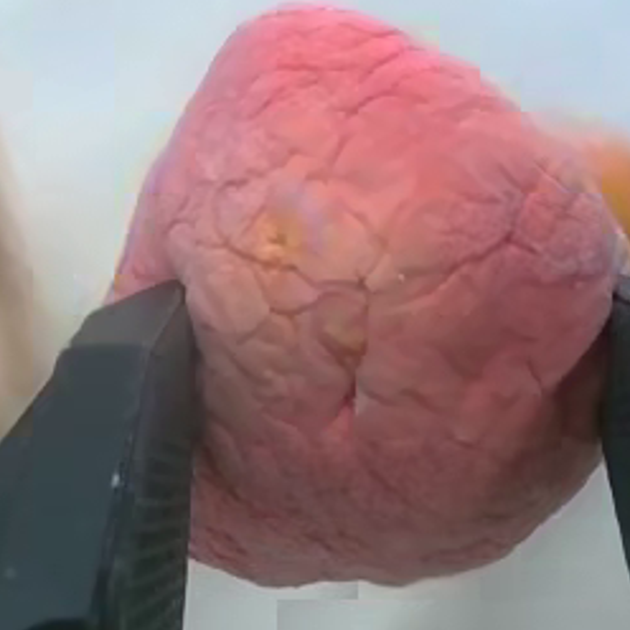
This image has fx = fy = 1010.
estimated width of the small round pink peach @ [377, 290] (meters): 0.048
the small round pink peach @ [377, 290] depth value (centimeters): 8.3
